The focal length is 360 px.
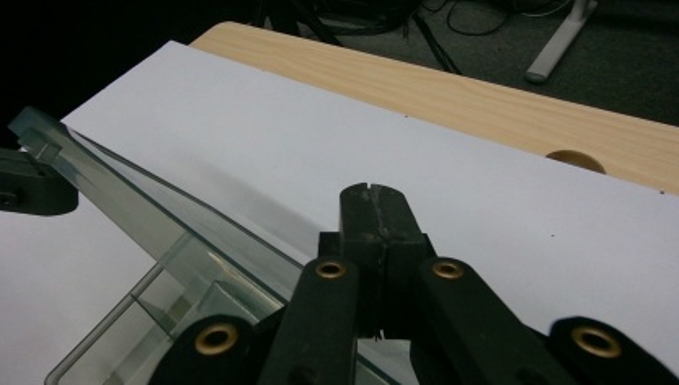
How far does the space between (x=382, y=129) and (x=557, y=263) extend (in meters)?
0.18

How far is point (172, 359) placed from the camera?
52 mm

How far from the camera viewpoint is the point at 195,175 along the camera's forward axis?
35.0 centimetres

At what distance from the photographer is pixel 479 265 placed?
0.24 meters

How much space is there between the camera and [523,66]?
50.19 inches

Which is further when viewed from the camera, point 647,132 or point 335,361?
point 647,132

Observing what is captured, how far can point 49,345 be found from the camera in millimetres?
271

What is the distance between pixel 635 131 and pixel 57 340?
50.7 centimetres

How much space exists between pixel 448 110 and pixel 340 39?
1.38 m

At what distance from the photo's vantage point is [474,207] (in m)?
0.27

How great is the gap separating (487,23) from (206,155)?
1.48 meters

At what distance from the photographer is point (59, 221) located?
13.74 inches

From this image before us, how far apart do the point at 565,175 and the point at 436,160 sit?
0.10 metres

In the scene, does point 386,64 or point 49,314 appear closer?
point 49,314

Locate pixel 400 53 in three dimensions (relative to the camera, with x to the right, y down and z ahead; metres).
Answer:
(0.254, -0.579, 1.467)

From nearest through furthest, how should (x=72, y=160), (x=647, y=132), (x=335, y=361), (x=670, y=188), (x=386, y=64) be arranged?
(x=335, y=361), (x=72, y=160), (x=670, y=188), (x=647, y=132), (x=386, y=64)

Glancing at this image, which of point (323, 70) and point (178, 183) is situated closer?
point (178, 183)

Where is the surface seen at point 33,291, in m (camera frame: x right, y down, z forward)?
(-0.266, 0.086, 0.304)

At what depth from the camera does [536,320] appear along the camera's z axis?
0.22 meters

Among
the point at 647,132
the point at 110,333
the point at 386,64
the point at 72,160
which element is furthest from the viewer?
the point at 386,64

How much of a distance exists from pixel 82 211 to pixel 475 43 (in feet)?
4.78

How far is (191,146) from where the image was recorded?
37.6 cm

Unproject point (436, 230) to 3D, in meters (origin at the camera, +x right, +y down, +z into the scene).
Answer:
(0.072, 0.029, 0.264)
